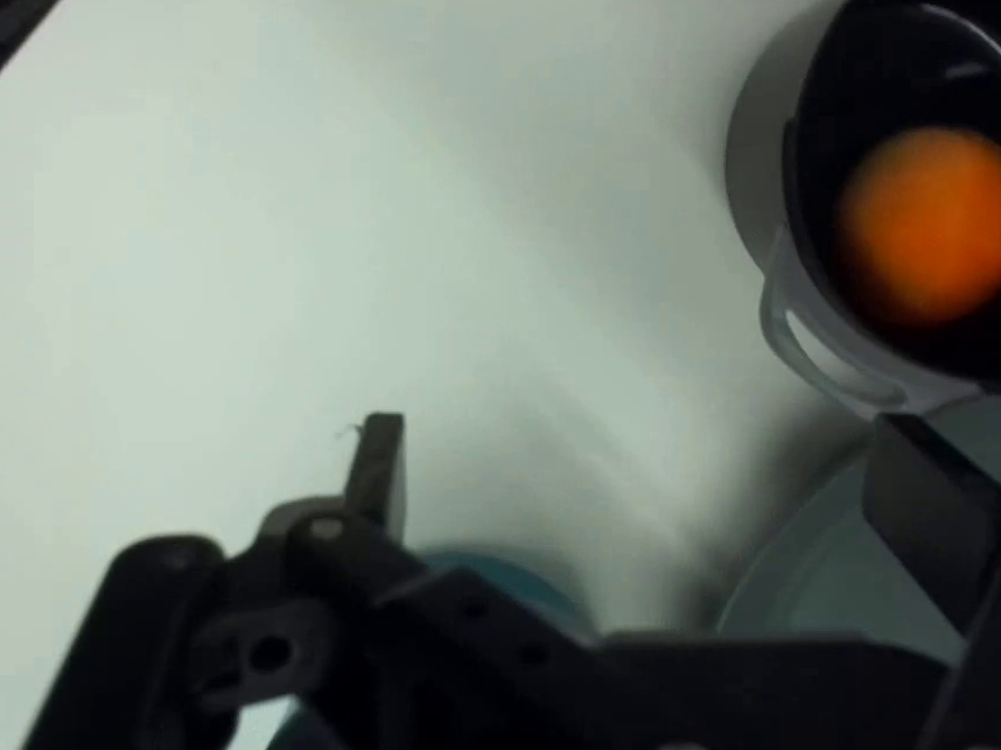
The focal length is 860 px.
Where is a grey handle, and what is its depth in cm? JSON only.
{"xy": [911, 390], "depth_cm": 21.8}
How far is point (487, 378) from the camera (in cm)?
30.8
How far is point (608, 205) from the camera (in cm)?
29.6
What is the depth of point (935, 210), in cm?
24.6
